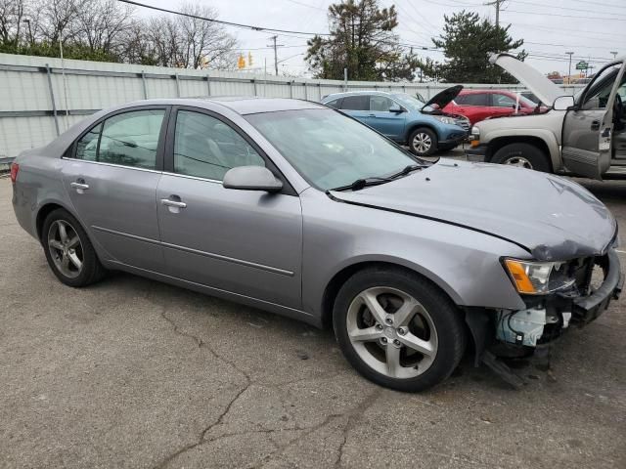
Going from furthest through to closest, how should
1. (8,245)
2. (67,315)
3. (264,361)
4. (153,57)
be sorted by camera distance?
(153,57)
(8,245)
(67,315)
(264,361)

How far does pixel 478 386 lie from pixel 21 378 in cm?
262

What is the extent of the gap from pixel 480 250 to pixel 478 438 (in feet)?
2.84

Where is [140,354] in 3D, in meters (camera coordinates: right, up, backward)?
(-1.09, -0.76, -3.32)

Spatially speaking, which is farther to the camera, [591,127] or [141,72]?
[141,72]

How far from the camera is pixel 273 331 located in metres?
3.58

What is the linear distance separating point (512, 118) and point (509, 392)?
5.77 meters

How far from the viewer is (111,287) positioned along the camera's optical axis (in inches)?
175

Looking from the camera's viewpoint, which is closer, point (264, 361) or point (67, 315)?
point (264, 361)

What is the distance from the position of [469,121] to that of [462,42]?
143 feet

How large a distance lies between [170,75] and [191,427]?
46.8 ft

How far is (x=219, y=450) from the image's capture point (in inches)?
94.7

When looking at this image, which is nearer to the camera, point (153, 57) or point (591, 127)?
point (591, 127)

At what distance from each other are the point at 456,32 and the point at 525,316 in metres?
57.9

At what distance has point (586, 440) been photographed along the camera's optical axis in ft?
7.81

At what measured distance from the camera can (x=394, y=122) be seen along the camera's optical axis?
42.8 feet

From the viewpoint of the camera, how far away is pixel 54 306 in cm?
410

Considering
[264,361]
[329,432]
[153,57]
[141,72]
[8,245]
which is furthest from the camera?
[153,57]

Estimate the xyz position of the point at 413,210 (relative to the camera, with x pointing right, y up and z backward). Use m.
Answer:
(0.52, 0.12, -2.72)

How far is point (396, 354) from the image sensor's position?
279 cm

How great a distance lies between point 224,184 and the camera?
3.03 metres

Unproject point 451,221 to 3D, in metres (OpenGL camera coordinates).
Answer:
(0.69, 0.07, -2.60)

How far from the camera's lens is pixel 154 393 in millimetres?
2877
